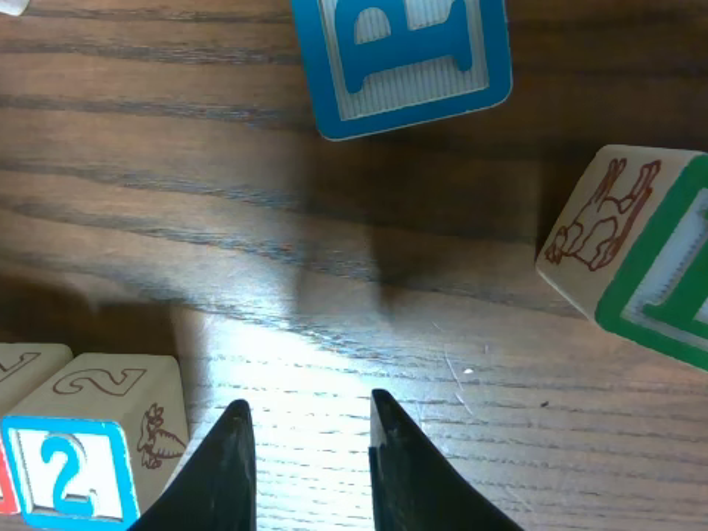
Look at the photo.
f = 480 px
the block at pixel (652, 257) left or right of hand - right
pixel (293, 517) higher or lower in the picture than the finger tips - lower
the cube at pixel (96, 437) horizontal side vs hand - left
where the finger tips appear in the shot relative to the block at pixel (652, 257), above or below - below
